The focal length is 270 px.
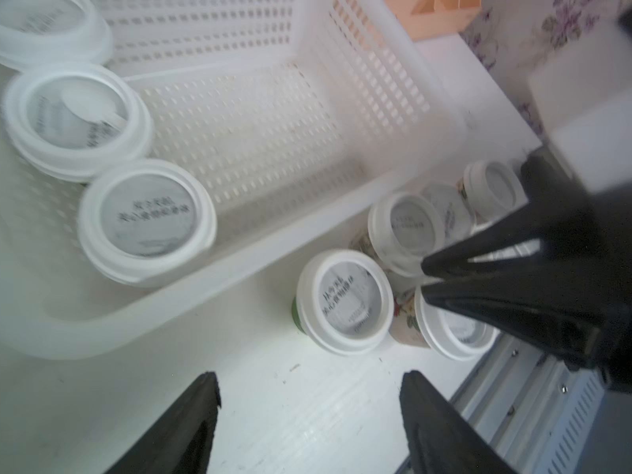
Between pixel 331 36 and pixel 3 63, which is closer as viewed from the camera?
pixel 3 63

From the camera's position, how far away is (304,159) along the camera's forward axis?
30.5 centimetres

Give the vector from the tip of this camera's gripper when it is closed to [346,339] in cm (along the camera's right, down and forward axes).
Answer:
(2.2, 1.4, 8.2)

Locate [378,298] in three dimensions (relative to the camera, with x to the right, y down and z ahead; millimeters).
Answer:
(46, 42, 198)

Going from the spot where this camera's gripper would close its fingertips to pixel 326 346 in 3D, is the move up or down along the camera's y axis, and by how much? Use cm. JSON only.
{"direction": "down", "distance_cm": 1.9}

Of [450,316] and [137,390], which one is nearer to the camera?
[137,390]

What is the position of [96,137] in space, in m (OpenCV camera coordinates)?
(-0.135, -0.057, 0.160)

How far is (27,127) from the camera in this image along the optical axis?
0.467 feet

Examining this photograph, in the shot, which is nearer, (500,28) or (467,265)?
(467,265)

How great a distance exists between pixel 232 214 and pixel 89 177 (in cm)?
11.3

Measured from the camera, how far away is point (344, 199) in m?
0.18

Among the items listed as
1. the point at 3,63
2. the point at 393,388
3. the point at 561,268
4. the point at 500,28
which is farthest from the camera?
the point at 500,28

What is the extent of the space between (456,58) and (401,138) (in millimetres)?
358

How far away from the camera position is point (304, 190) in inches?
11.46

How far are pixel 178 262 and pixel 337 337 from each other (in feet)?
0.35

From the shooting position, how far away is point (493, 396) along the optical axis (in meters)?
0.30

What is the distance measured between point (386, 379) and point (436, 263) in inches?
5.47

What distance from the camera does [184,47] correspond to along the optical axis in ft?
0.85

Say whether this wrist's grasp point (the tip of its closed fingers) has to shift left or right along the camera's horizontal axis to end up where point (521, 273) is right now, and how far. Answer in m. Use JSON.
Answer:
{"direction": "right", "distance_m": 0.105}

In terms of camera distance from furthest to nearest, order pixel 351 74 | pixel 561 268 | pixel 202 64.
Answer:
1. pixel 351 74
2. pixel 202 64
3. pixel 561 268

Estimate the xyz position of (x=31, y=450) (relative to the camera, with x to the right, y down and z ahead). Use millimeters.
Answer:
(-177, 124, 163)

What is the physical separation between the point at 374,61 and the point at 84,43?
10.11 inches

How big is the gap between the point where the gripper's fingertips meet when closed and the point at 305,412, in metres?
0.15

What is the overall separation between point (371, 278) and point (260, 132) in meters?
0.20

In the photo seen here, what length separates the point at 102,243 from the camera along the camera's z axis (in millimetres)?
137

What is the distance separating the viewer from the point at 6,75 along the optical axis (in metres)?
0.16

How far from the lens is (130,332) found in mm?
118
